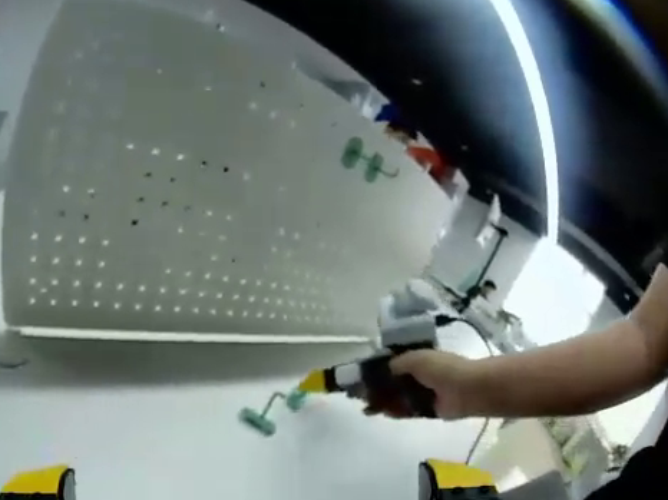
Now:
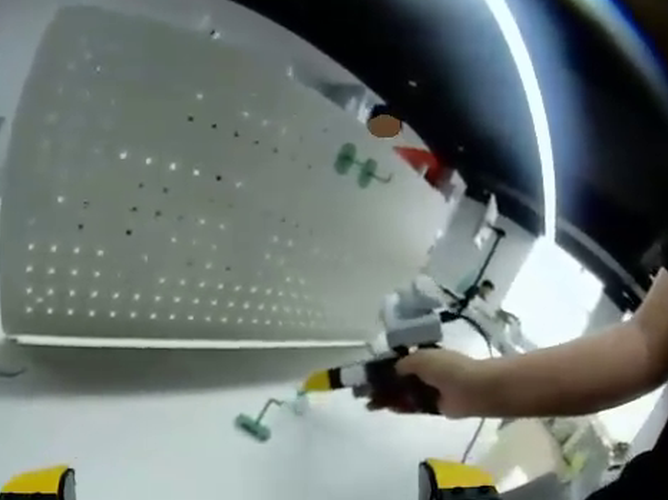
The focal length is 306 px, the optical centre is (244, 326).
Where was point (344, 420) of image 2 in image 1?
[346, 417]
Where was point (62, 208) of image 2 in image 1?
[67, 198]
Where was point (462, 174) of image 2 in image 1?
[465, 173]
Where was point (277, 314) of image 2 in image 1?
[282, 308]
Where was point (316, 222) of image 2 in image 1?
[322, 216]
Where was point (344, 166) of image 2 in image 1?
[351, 161]
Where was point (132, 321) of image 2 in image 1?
[137, 313]
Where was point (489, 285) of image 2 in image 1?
[491, 285]
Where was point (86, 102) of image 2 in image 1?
[93, 92]
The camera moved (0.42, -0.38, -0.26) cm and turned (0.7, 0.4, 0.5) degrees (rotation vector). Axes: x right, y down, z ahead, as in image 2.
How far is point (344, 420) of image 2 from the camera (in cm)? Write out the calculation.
Match in image 1: (346, 417)
Lens distortion: too large to triangulate
Depth by eye ≈ 41.8 cm
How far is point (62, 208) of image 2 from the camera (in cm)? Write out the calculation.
Match in image 1: (67, 198)
Lens distortion: too large to triangulate
Depth by eye ≈ 24.0 cm
